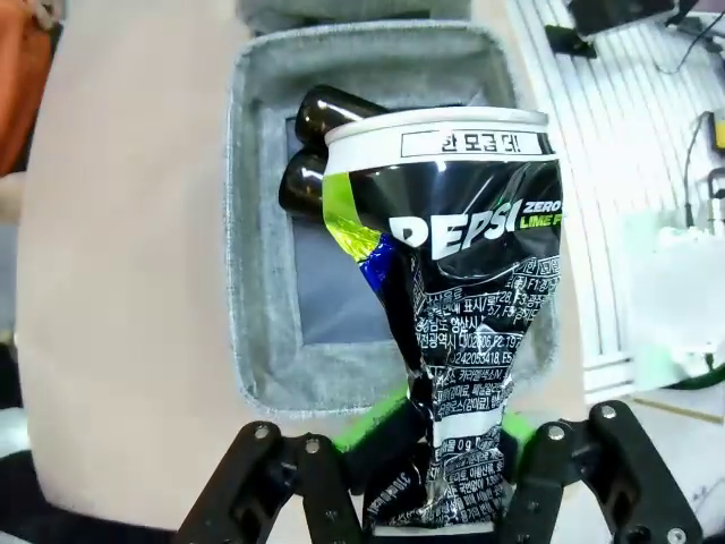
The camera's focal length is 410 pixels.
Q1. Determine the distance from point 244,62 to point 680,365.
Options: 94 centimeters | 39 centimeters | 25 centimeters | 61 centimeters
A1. 61 centimeters

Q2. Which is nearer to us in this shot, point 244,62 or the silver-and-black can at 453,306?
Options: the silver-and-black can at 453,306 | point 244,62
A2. the silver-and-black can at 453,306

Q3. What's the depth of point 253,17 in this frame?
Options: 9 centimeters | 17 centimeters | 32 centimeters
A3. 32 centimeters

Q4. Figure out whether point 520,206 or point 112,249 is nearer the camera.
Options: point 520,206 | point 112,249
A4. point 520,206

